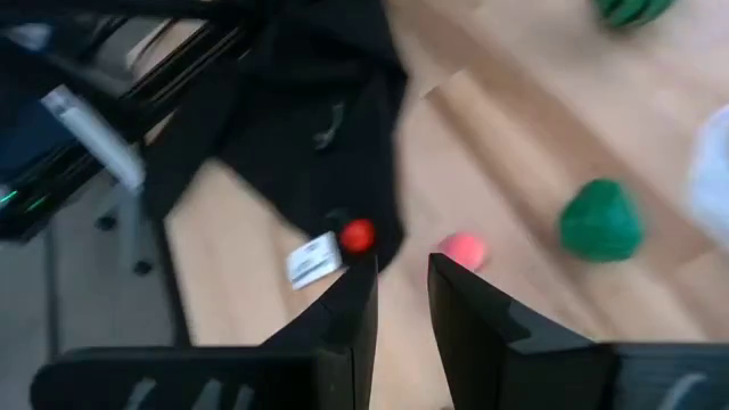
Looking at this frame, how far are the fingertips from the white tag seen at (310,261)? Answer in millimetres. Roughly is fine. Answer in a sentence.

The white tag seen at (310,261) lies roughly 241 mm from the fingertips.

Is the red ball seen at (358,235) positioned less than 400 mm from the arm's fingertips? Write 1 for yes and 0 for no.

1

What's the sideways correction so the jaws line up with the pink ball seen at (464,247)? Answer in millimetres. Roughly is fine. Answer in a sentence.

Compared with the fingertips, the pink ball seen at (464,247) sits off to the side by 58 mm to the right.

How far ahead, along the approach direction, is the pink ball seen at (464,247) from the gripper fingers? Answer in millimetres. Roughly is fine. Answer in a sentence.

Measured along the approach axis, the fingertips are short of the pink ball seen at (464,247) by 145 mm.

